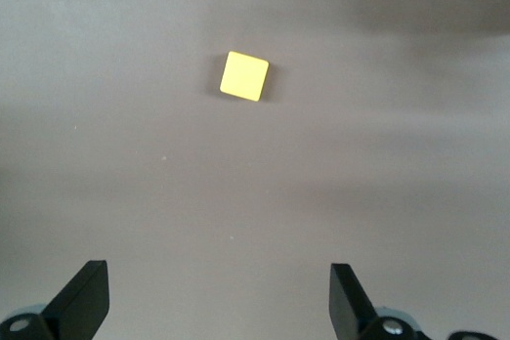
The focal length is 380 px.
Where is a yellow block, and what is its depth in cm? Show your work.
Position in the image: (246, 70)
Edges: (238, 96), (249, 56)
Size in pixels = sqrt((249 - 238)^2 + (96 - 56)^2) = 41 px
Physical size: about 4.9 cm
Depth = focal length * physical size / size in pixels = 380 * 4.9 / 41 = 45.4 cm
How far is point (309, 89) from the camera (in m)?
0.51
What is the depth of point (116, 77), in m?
0.51
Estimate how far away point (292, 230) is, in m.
0.55
